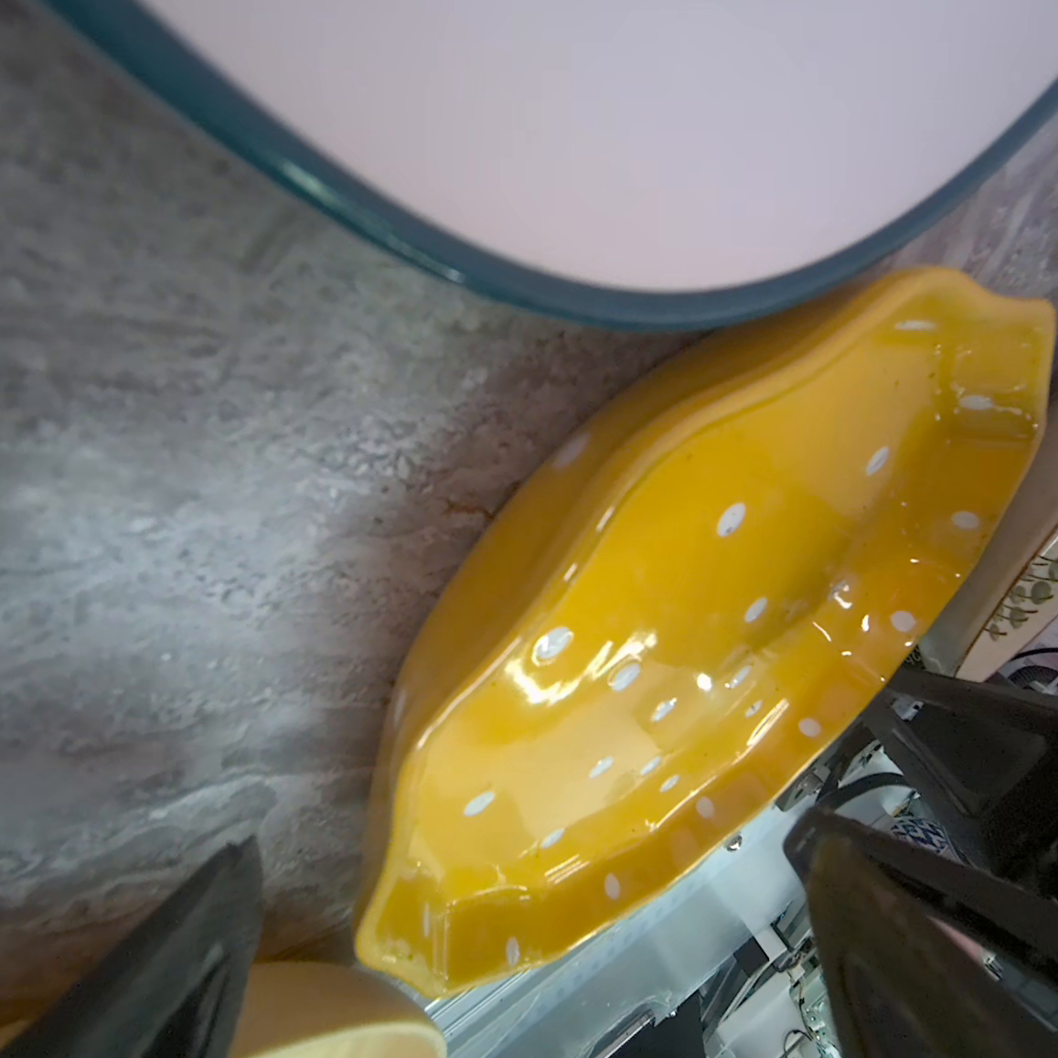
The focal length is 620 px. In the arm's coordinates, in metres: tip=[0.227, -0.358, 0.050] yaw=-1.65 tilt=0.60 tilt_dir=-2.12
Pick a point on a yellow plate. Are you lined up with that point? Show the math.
Yellow plate: at (709, 580)
Where the gripper would land if lowered straight down: (424, 683)
Gap right in the image ≈ 0.064 m
Gap up in the image ≈ 0.002 m
Image right, in the arm's axes = (cos(yaw), sin(yaw)) = (cos(-1.65), sin(-1.65)) = (-0.079, -0.997)
Image up, in the arm's axes = (-sin(yaw), cos(yaw)) = (0.997, -0.079)
Move = gap right × image right + gap up × image up = 0.064 × (-0.079, -0.997) + 0.002 × (0.997, -0.079) = (-0.003, -0.064) m
New position = tip + move = (0.227, -0.358) + (-0.003, -0.064) = (0.224, -0.422) m
Length of the move = √((-0.003)² + (-0.064)²) = 0.064 m
Lined up (within 0.02 m)? 0.064 ≥ 0.02, so no
